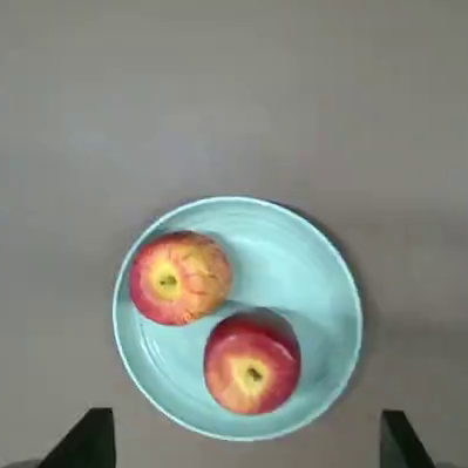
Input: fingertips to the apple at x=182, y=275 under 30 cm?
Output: yes
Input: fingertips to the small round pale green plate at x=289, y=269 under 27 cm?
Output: yes
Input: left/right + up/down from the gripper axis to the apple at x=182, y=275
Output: 6.0 cm to the left / 2.5 cm up
